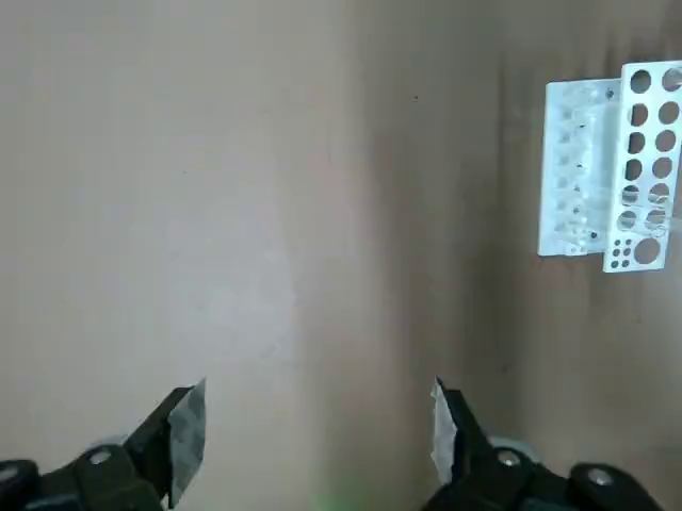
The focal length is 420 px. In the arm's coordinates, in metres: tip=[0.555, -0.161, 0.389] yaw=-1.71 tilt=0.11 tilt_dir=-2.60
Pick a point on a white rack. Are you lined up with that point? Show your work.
White rack: pixel (614, 201)
Going straight down, the gripper lands at: (320, 236)
Gap right in the picture ≈ 0.328 m
Gap up in the picture ≈ 0.049 m
Picture right, in the arm's axes = (cos(yaw), sin(yaw)) = (cos(-1.71), sin(-1.71)) = (-0.139, -0.990)
Picture up, in the arm's axes = (-sin(yaw), cos(yaw)) = (0.990, -0.139)
Move = gap right * picture right + gap up * picture up = 0.328 * (-0.139, -0.990) + 0.049 * (0.990, -0.139) = (0.003, -0.332) m
Target = tip + move = (0.555, -0.161) + (0.003, -0.332) = (0.558, -0.493) m
Length of the move = sqrt(0.003^2 + (-0.332)^2) = 0.332 m
Lined up (within 0.02 m)? 0.332 >= 0.02, so no
